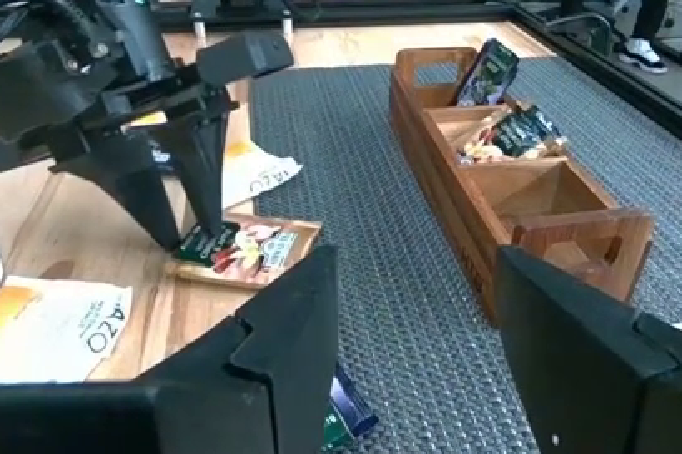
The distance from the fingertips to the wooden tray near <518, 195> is 0.241 m.
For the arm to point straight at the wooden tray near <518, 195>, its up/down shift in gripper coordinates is 0.074 m down.
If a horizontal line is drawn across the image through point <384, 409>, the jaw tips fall above it.
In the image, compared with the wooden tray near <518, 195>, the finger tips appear lower.
